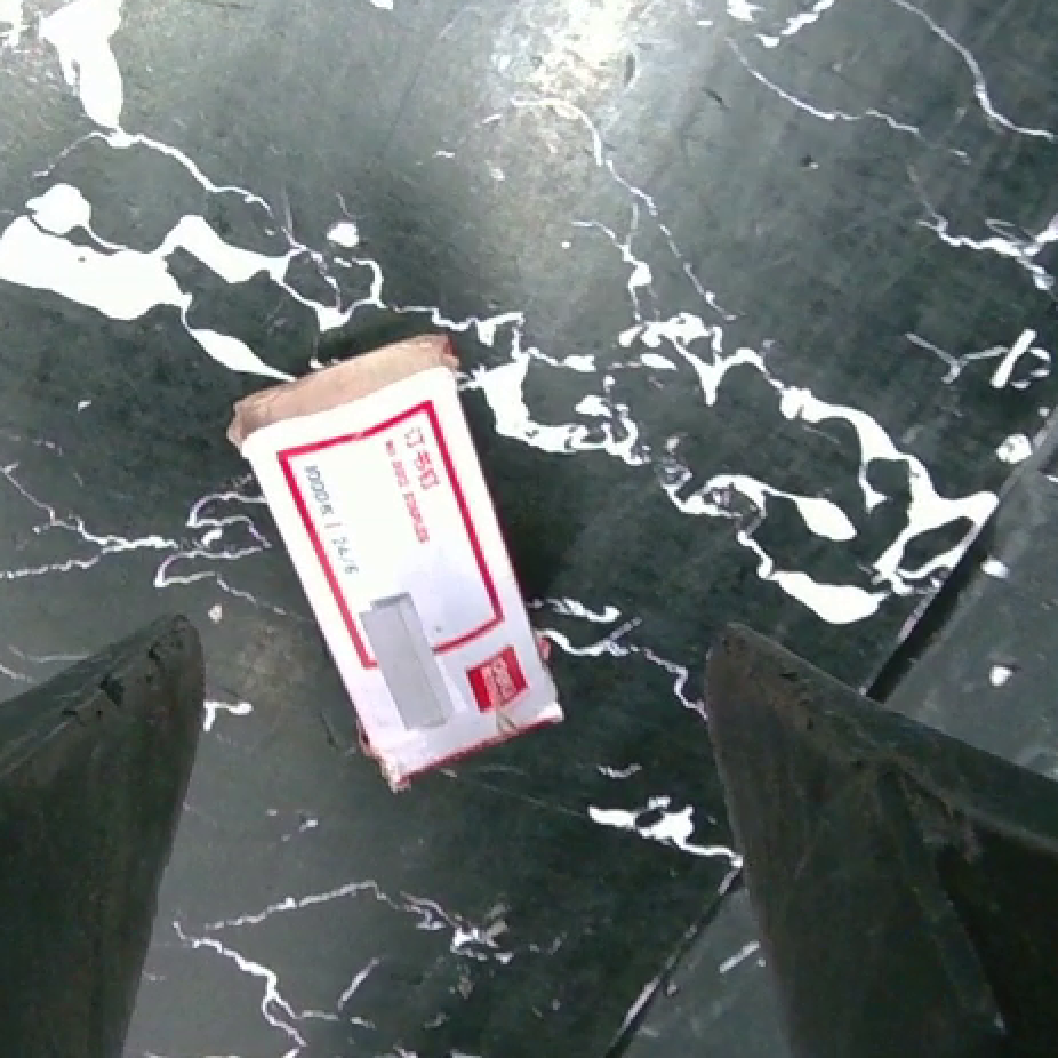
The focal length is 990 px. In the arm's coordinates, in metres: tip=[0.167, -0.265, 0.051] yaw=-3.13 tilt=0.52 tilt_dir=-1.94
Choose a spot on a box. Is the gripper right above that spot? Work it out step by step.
Box: pixel (353, 439)
Spot straight below the gripper: (432, 588)
Offset right in the image ≈ -0.012 m
Offset up in the image ≈ 0.027 m
Image right, in the arm's axes = (cos(yaw), sin(yaw)) = (cos(-3.13), sin(-3.13)) = (-1.000, -0.012)
Image up, in the arm's axes = (-sin(yaw), cos(yaw)) = (0.012, -1.000)
Move = offset right × image right + offset up × image up = -0.012 × (-1.000, -0.012) + 0.027 × (0.012, -1.000) = (0.012, -0.027) m
Goal = tip + move = (0.167, -0.265) + (0.012, -0.027) = (0.179, -0.292) m
Distance to move = √(0.012² + (-0.027)²) = 0.030 m
Lined up (within 0.02 m)? 0.030 ≥ 0.02, so no
